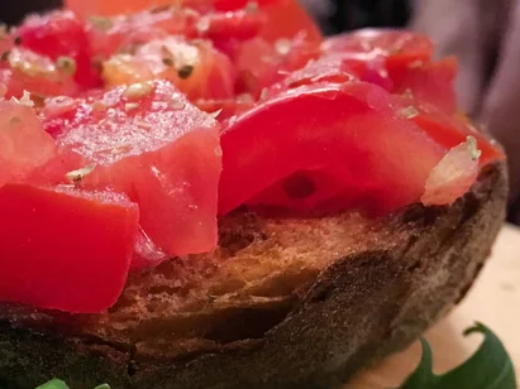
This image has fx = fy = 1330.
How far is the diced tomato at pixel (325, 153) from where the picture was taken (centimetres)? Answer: 17.8 centimetres.
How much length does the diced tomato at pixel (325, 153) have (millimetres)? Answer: 29 millimetres.
